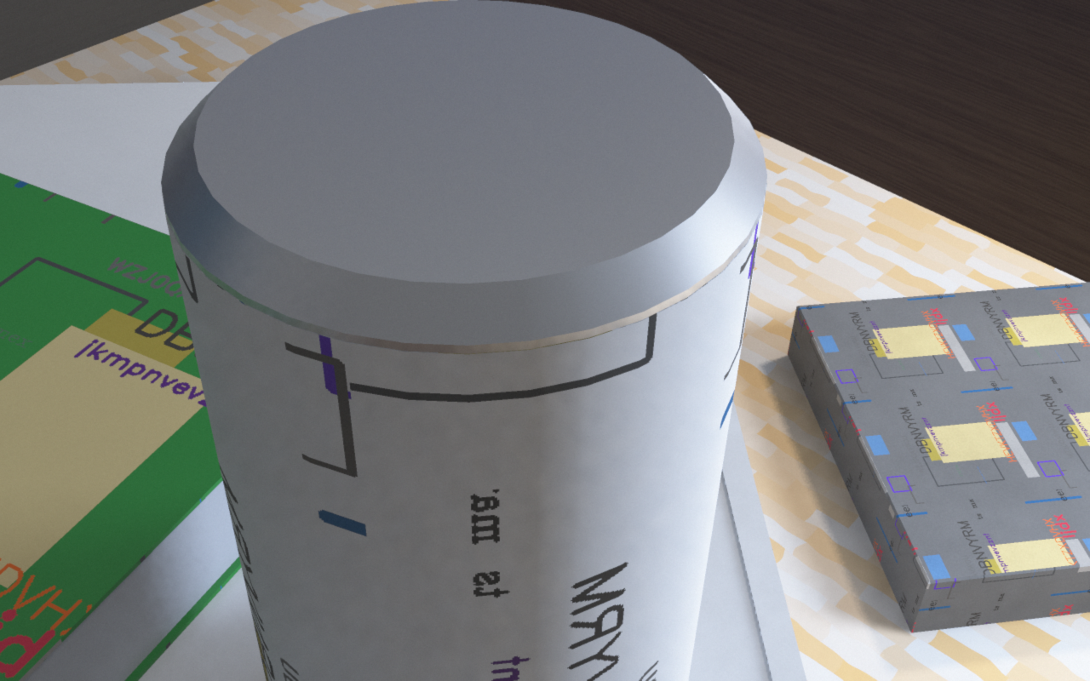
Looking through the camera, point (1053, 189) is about 2297 mm away.
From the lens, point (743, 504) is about 258 mm away.
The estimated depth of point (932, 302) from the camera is 611 mm.
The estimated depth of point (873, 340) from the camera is 588 mm.
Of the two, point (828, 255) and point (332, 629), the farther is point (828, 255).
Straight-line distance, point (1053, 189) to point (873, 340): 1897 mm.
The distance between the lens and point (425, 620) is 141 mm.
